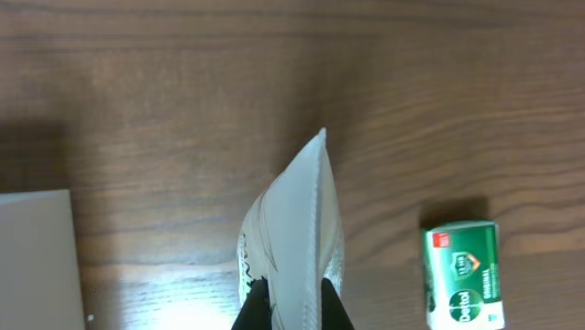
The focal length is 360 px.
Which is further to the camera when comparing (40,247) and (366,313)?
(366,313)

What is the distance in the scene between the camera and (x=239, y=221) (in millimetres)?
298

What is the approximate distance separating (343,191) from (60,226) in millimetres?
226

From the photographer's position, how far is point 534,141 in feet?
0.98

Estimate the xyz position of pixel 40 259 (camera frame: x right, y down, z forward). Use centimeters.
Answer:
(-18.0, 6.7, 25.3)

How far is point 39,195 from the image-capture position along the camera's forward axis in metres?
0.27

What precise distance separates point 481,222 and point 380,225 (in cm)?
7.7

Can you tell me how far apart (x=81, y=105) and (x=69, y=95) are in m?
0.01

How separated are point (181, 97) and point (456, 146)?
229 mm

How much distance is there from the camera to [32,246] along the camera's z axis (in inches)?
9.74

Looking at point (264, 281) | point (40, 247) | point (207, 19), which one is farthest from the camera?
point (207, 19)

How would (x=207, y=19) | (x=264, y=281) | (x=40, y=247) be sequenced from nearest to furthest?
(x=264, y=281), (x=40, y=247), (x=207, y=19)

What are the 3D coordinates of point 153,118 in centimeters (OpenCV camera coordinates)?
(-11.2, -3.8, 29.3)

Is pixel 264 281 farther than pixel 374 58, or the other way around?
pixel 374 58

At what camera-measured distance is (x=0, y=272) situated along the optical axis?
21.7 centimetres

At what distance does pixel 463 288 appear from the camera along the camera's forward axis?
0.893 ft

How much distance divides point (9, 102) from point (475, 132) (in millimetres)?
381

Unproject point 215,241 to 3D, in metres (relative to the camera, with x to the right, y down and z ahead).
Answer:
(-0.063, 0.064, 0.298)

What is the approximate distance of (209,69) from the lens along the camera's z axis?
29.2cm

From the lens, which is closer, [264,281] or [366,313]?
[264,281]

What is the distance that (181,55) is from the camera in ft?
0.95

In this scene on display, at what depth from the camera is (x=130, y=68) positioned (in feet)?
0.95

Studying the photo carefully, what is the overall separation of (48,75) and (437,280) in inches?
13.76
